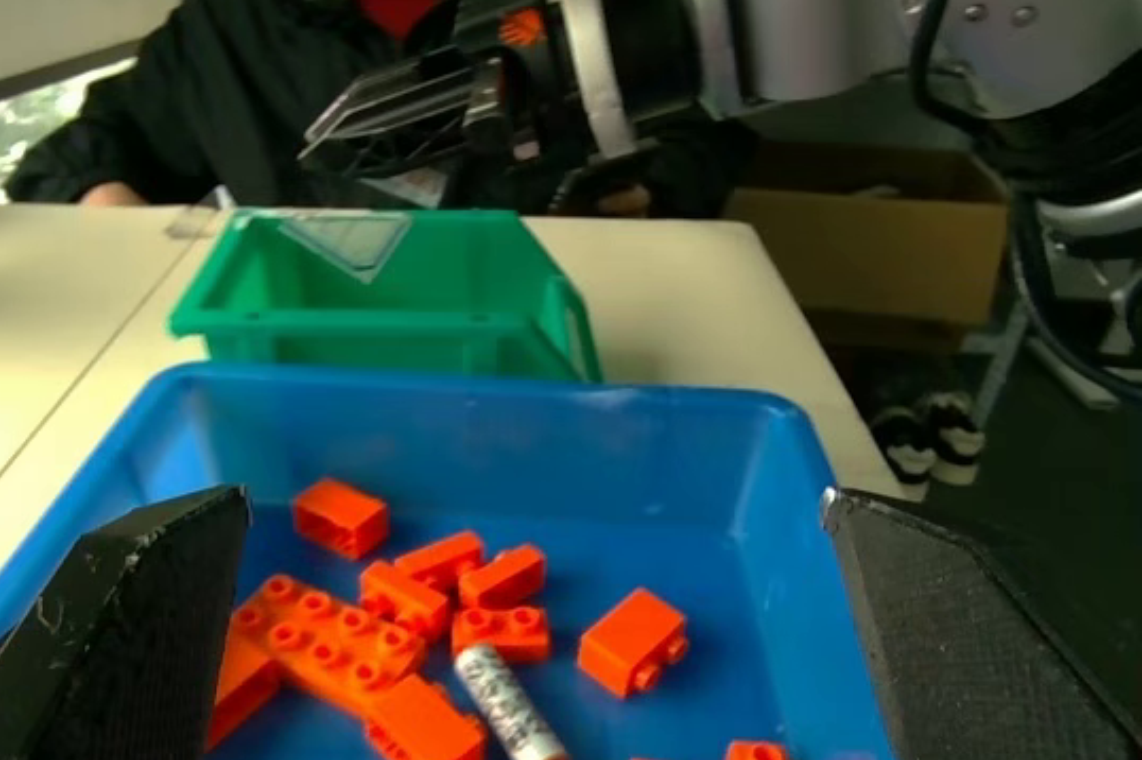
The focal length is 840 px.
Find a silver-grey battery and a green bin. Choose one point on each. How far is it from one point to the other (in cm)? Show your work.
Silver-grey battery: at (540, 756), depth: about 22.7 cm
Green bin: at (404, 289), depth: about 42.8 cm
Offset in the image plane: about 17.3 cm
Depth offset = 42.8 - 22.7 = 20.1 cm
Total distance = sqrt(offset in the image plane^2 + depth offset^2) = sqrt(17.3^2 + 20.1^2) = 26.5 cm
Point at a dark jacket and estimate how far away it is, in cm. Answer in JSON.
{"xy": [219, 98], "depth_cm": 84.2}
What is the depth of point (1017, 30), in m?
0.225
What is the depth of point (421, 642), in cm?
26.3
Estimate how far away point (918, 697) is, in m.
0.079
